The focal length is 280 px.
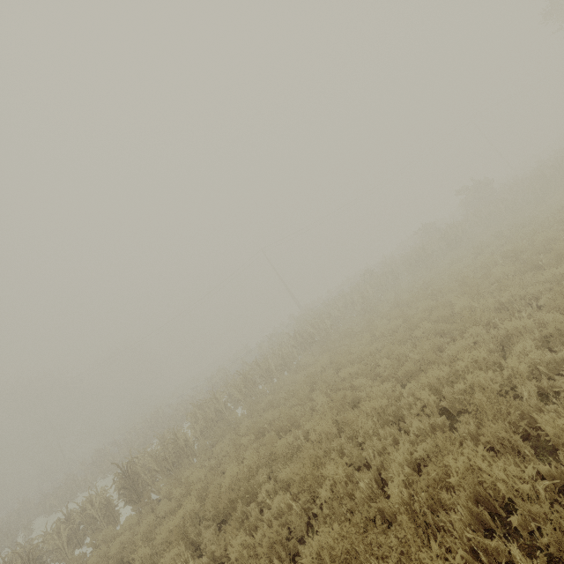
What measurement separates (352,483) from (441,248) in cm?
1867

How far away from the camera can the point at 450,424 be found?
518 centimetres

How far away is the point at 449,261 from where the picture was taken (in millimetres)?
15625

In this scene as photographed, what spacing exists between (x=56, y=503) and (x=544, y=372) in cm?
2981

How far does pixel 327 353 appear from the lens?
12.7 m

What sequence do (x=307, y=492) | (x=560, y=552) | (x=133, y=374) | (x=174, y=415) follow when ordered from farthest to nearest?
(x=133, y=374)
(x=174, y=415)
(x=307, y=492)
(x=560, y=552)

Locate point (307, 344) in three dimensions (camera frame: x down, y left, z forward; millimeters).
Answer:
(3842, -1608, 17438)

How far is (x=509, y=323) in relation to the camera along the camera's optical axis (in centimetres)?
592

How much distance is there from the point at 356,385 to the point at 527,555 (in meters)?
5.41

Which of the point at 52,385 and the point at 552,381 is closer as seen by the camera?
the point at 552,381

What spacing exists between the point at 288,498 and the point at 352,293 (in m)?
16.9

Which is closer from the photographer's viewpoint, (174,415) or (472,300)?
(472,300)

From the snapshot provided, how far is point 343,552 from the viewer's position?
3.64 metres

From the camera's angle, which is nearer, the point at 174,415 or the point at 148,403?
the point at 174,415

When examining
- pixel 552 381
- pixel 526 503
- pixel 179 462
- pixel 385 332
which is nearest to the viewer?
pixel 526 503

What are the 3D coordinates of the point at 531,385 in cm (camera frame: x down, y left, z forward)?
(163, -394, 445)

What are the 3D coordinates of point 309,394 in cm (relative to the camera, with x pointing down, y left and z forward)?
(423, -104, 1061)

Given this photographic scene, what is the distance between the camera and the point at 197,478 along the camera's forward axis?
8.73m

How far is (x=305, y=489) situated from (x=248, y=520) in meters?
1.67

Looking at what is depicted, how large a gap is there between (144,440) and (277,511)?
2104 centimetres

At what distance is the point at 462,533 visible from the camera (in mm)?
3135
